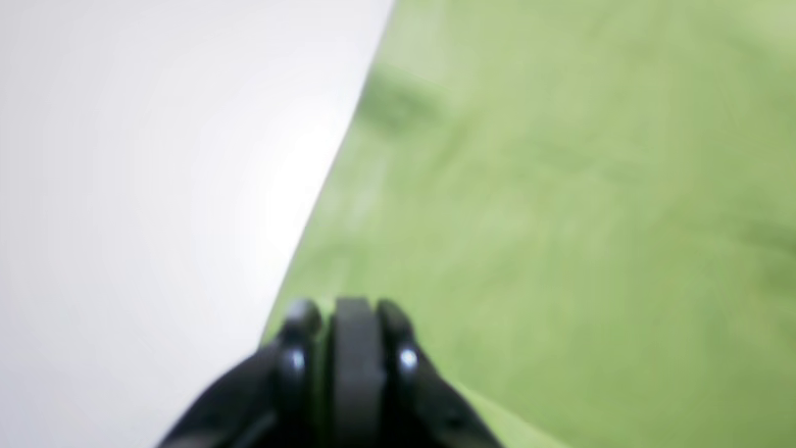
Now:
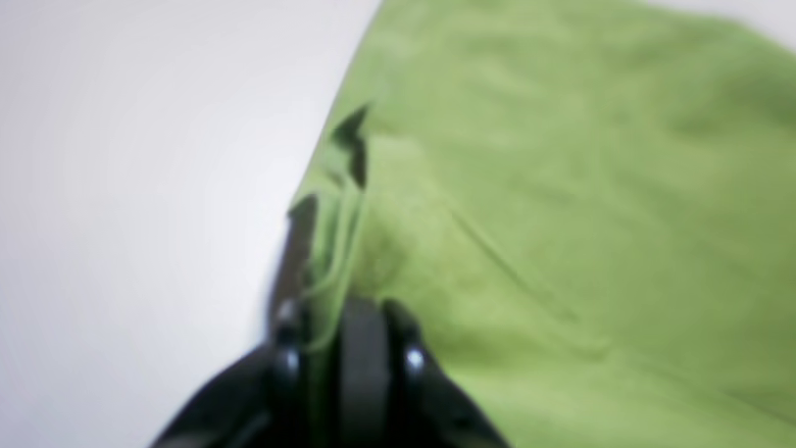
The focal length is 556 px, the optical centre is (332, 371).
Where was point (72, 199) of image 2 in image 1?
[136, 48]
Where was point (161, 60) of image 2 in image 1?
out of view
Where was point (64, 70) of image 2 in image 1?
out of view
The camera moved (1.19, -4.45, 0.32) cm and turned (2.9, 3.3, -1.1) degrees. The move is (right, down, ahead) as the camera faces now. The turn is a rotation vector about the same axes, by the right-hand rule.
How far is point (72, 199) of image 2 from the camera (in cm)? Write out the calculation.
Same point in image 1: (136, 48)
Lens distortion: small
Without the rotation = (136, 48) rotated by (-2.9, -3.3, 1.1) degrees = (111, 74)
Shift in y = 74 − 199 = -125 px
Pixels from centre = 74 − 371 = -297 px
Depth = (focal length × move down − pixels from centre × move ahead) / shift = (556 × (-4.45) − (-297) × 0.32) / (-125) = (-2474.2 − (-95.04)) / (-125) = -2379.16 / (-125) = 19.0 cm
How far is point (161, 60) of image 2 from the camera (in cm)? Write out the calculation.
Same point in image 1: out of view, so can't triangulate
Estimated depth ≈ 20.9 cm
